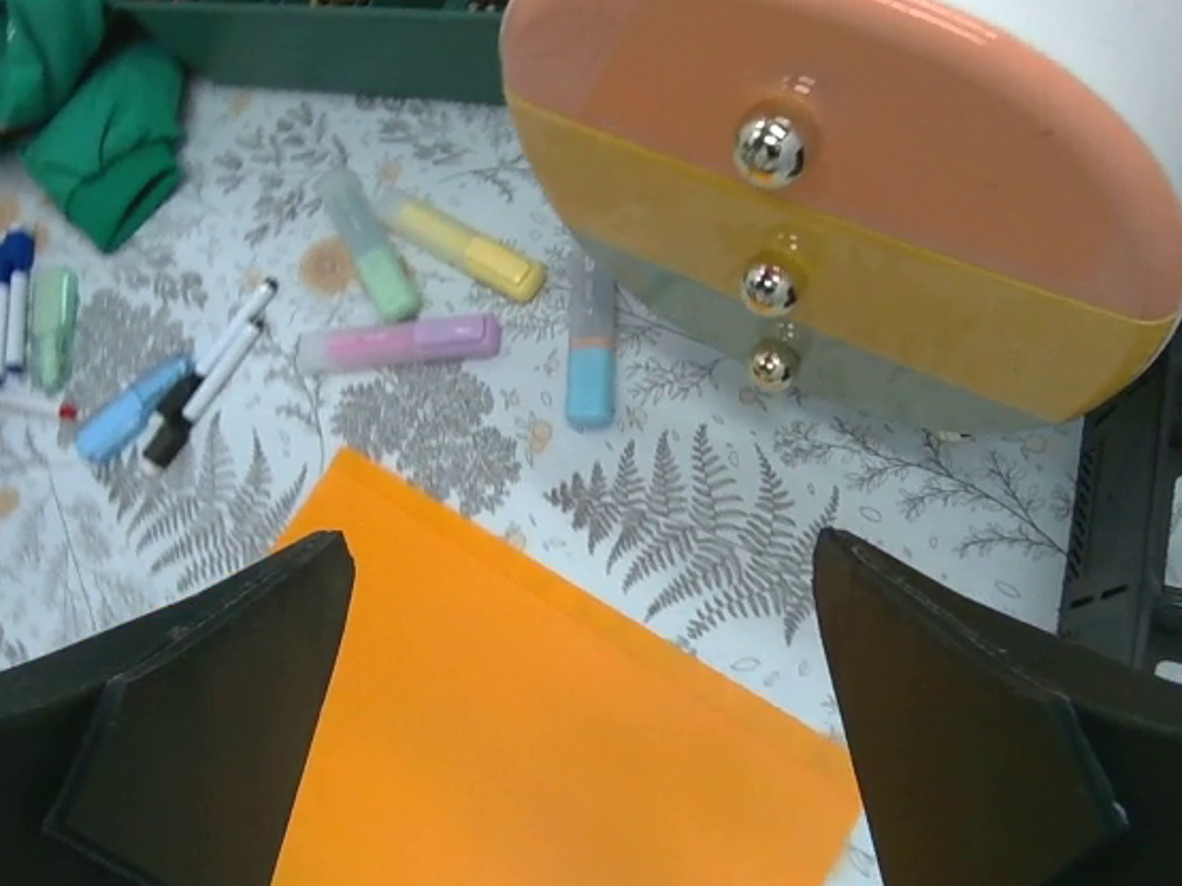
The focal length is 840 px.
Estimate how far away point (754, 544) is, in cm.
40.2
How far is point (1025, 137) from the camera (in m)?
0.185
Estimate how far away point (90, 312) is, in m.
0.541
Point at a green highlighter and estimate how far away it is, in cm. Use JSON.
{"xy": [384, 275], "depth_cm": 47.4}
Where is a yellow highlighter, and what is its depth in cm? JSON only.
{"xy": [488, 263], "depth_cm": 46.0}
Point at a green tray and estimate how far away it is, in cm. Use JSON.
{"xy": [252, 35], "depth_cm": 49.5}
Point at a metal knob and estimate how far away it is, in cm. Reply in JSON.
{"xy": [767, 156], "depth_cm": 21.8}
